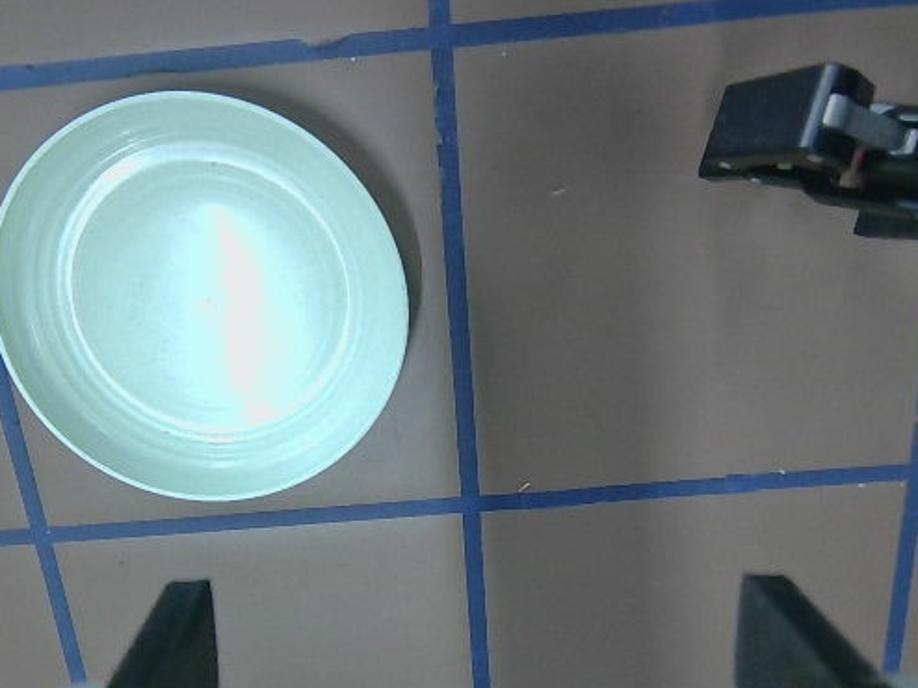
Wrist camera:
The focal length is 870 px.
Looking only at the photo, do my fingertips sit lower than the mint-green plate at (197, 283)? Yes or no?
Yes.
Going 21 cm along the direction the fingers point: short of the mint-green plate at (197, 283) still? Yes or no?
Yes.
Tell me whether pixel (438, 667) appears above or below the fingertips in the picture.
In the picture, pixel (438, 667) is below the fingertips.
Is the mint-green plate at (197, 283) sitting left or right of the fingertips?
Pretty sure it's left.
